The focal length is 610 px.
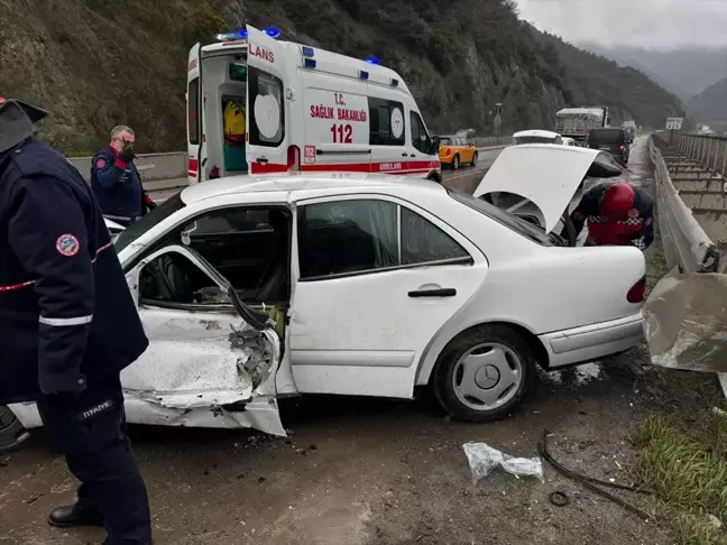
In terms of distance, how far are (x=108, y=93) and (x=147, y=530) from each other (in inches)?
769

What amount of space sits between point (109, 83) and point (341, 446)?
19.3m

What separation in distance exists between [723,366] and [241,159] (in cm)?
660

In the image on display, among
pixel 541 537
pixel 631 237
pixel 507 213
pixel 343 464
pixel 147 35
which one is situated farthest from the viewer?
pixel 147 35

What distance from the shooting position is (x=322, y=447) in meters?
3.38

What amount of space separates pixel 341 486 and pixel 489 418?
3.34 ft

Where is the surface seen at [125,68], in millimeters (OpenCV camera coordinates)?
(-7983, -6819, 20359)

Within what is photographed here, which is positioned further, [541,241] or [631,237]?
[631,237]

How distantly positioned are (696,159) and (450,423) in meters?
17.3

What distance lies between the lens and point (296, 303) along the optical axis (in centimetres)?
326

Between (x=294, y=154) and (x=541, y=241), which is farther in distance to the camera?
(x=294, y=154)

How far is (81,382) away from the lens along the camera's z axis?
2.01 metres

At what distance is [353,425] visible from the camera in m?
3.62

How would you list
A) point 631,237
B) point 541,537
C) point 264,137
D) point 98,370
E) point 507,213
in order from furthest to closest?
point 264,137 > point 631,237 > point 507,213 > point 541,537 > point 98,370

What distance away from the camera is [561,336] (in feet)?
11.6

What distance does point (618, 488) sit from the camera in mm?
2982

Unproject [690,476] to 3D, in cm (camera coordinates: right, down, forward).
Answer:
(157, 98, 292)

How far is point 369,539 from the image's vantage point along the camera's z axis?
2.67 meters

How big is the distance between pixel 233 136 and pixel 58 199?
6541mm

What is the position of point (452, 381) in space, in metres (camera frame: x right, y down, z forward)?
(0.51, 0.63, 3.47)

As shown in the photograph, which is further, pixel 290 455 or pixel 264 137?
pixel 264 137

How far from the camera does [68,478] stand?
10.2 feet

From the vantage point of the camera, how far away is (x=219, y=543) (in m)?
2.65
